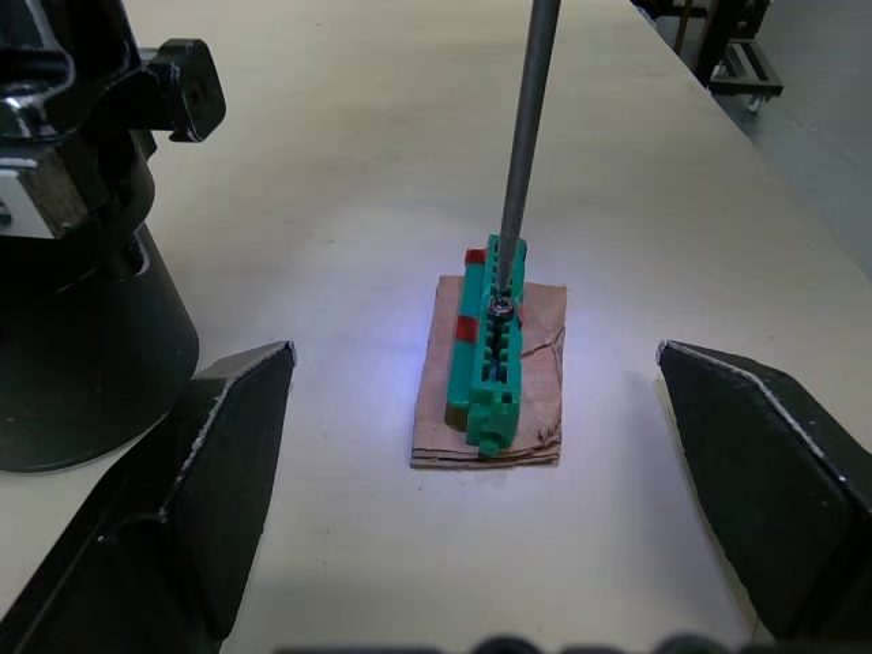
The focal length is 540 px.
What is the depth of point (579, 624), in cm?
7.6
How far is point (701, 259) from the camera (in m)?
0.131
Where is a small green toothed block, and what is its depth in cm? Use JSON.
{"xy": [483, 405], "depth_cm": 9.1}
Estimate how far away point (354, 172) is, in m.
0.160
